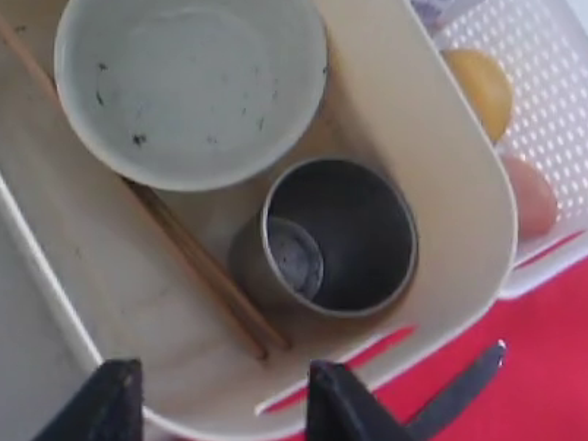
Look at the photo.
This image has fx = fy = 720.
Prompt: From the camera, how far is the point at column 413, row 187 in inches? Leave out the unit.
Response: 13.4

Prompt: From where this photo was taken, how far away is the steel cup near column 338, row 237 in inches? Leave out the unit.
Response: 15.3

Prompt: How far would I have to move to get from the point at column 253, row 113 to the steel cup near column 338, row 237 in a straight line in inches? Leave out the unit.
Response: 3.3

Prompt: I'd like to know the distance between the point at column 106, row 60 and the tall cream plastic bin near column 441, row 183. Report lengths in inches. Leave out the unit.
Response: 6.7

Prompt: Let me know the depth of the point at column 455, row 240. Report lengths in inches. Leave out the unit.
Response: 12.5

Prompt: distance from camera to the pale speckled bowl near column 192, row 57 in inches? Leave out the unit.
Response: 14.2

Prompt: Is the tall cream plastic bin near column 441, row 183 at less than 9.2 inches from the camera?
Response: No.

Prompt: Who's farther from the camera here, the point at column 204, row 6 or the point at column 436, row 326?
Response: point at column 204, row 6

